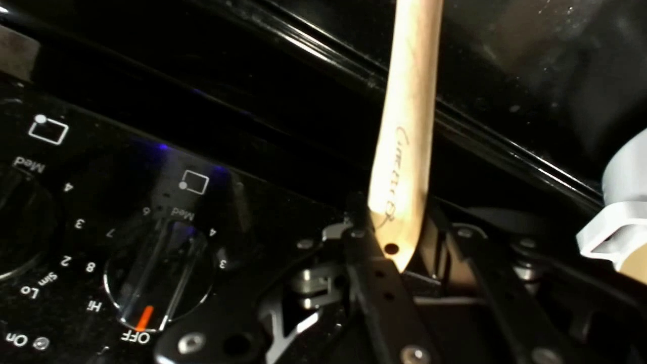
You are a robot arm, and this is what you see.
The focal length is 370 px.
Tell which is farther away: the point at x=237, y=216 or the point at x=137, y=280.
The point at x=237, y=216.

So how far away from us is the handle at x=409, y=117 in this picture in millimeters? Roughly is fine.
146 mm.

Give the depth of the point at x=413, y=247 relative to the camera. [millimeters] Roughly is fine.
153 mm.

